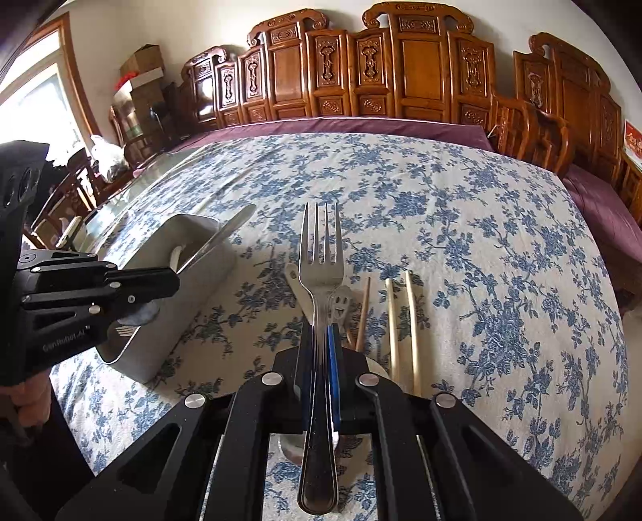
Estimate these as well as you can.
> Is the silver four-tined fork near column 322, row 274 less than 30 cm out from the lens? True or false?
true
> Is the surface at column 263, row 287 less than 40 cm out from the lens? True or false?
true
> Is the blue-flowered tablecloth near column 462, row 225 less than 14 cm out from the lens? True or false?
false
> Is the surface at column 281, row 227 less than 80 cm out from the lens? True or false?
true
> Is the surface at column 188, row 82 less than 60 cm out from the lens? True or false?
false
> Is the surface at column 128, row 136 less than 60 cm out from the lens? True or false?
false
